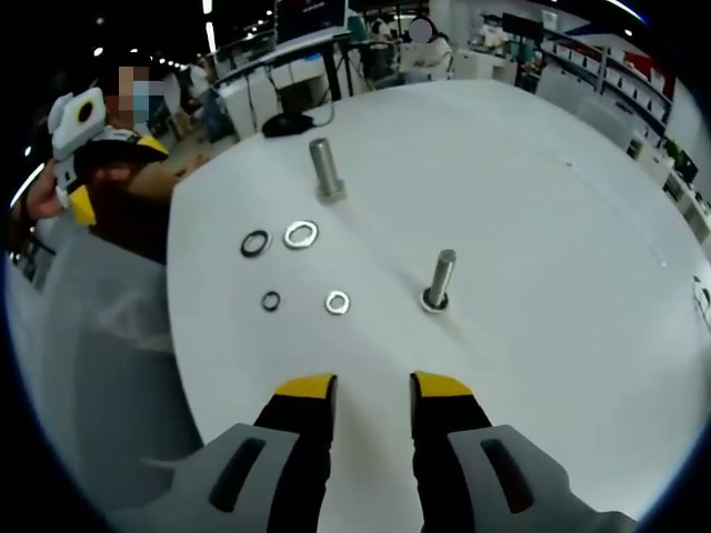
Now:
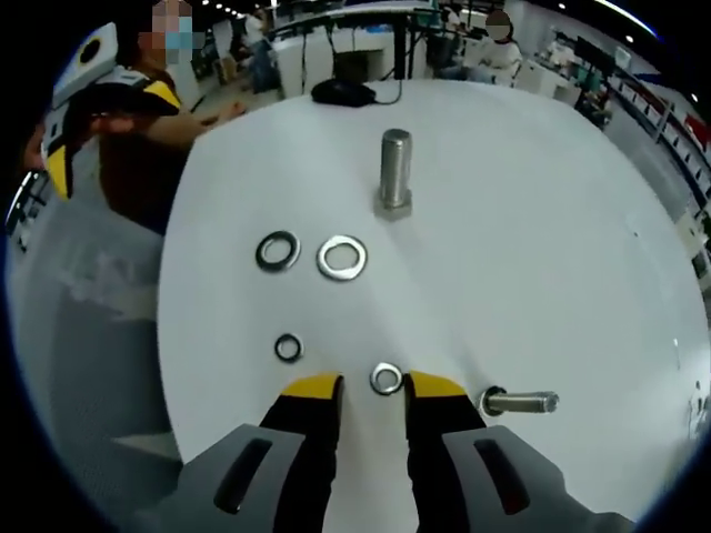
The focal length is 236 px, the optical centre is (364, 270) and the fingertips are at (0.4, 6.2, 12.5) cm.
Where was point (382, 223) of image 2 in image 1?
[326, 206]
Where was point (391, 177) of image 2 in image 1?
[323, 172]
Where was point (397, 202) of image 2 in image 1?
[333, 189]
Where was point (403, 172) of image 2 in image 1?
[332, 167]
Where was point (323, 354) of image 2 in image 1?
[296, 299]
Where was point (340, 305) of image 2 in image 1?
[303, 264]
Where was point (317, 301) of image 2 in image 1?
[287, 265]
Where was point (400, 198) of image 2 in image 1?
[335, 185]
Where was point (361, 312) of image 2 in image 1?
[319, 265]
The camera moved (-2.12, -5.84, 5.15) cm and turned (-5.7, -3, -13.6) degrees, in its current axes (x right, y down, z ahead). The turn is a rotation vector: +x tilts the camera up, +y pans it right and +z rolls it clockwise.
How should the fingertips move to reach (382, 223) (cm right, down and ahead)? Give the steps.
Match in image 1: (326, 206)
Lens distortion: too large to triangulate
Depth ≈ 17.7 cm
Right of the camera = (x - centre x) · depth / focal length = (382 - 364) · 17.7 / 236 = 1.3 cm
Down from the camera = (y - centre y) · depth / focal length = (223 - 270) · 17.7 / 236 = -3.5 cm
From the fingertips = (right, down, depth) - fingertips = (1.3, -3.5, 17.7) - (0.4, 6.2, 12.5) = (0.9, -9.7, 5.2) cm
Between the fingers? no
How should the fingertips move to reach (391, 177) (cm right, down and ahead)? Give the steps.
Match in image 1: (323, 172)
Lens distortion: too large to triangulate
Depth ≈ 14.8 cm
Right of the camera ≈ 1.8 cm
Down from the camera ≈ -6.3 cm
From the fingertips = (right, down, depth) - fingertips = (1.8, -6.3, 14.8) - (0.4, 6.2, 12.5) = (1.4, -12.5, 2.3) cm
Between the fingers? no
